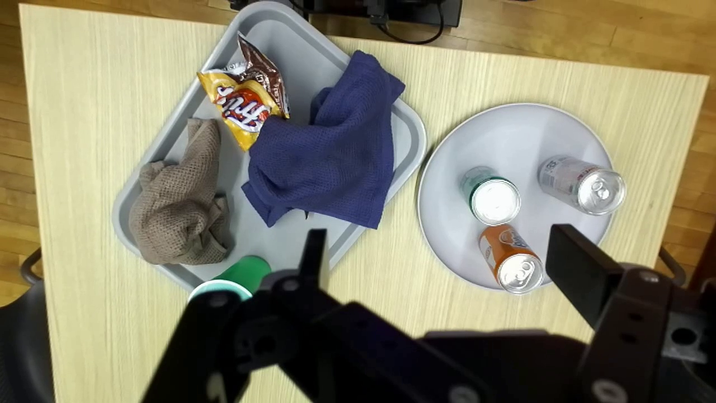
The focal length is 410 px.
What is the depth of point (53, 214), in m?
0.613
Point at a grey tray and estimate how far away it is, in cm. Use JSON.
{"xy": [268, 28], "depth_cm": 53.5}
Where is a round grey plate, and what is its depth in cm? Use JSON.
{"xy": [447, 224], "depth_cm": 58.2}
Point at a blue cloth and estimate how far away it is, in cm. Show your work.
Location: (330, 157)
Edges: (260, 132), (394, 148)
Size in pixels = √((394 - 260)² + (148 - 132)²) = 135 px
Real size ≈ 17.7 cm
Distance from the camera = focal length × real size / size in pixels = 410 × 17.7 / 135 = 53.8 cm
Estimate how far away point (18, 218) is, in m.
1.418
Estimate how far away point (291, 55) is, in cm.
54.1
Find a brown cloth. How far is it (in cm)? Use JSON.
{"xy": [179, 212], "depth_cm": 52.5}
